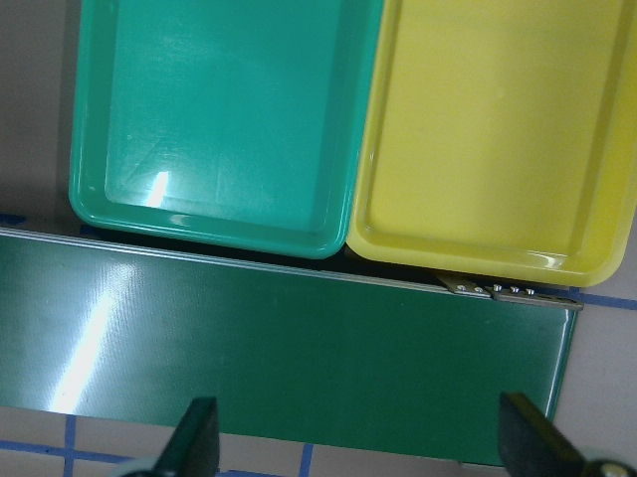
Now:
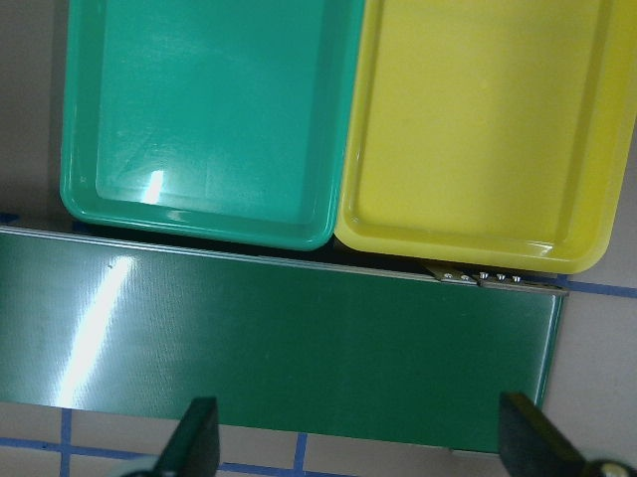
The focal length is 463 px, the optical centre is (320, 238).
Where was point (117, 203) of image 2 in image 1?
[127, 207]
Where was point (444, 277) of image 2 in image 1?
[457, 289]
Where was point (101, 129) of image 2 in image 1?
[110, 132]
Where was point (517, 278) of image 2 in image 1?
[530, 291]
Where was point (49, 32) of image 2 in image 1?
[60, 32]
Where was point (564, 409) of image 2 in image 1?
[574, 424]
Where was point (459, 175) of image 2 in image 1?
[473, 185]
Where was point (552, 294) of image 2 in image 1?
[566, 308]
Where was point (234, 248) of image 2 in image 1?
[243, 255]
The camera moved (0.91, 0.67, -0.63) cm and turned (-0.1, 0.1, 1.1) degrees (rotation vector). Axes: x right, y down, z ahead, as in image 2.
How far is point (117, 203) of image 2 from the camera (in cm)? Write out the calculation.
Match in image 1: (127, 207)
Lens distortion: small
Corrected for the turn = (127, 207) rotated by (0.1, -0.1, -1.1) degrees = (125, 210)
Disparity in x = 125 − 117 = 8 px, too small to triangulate
Depth by eye ≈ 43.7 cm
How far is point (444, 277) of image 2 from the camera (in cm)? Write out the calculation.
Match in image 1: (457, 289)
Lens distortion: small
Corrected for the turn = (457, 289) rotated by (0.1, -0.1, -1.1) degrees = (457, 286)
Disparity in x = 457 − 444 = 13 px
Pixels from centre = 457 − 320 = 137 px
Depth = (focal length × move right − pixels from centre × move ahead) ÷ disparity = (463 × 0.91 − 137 × (-0.63)) ÷ 13 = (421.33 − (-86.31)) ÷ 13 = 507.64 ÷ 13 = 39.0 cm
